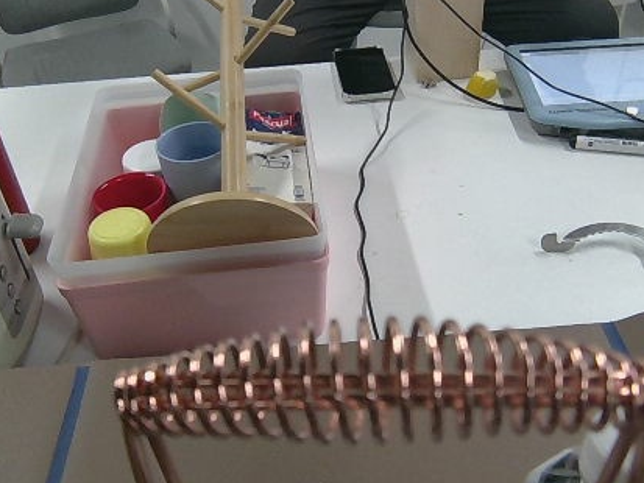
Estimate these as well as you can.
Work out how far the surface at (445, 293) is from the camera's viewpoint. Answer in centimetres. about 73.7 cm
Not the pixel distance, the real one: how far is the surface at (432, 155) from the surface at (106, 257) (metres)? about 0.456 m
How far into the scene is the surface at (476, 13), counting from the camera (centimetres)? about 102.4 cm
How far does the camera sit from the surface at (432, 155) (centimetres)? about 93.3 cm
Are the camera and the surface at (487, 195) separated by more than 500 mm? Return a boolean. true
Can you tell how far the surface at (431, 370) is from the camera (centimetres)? about 12.7 cm
